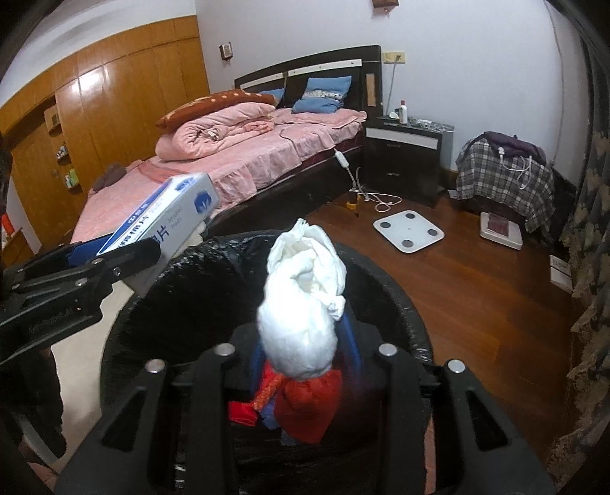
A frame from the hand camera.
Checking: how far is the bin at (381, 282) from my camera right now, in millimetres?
233
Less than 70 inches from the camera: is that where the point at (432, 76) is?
Yep
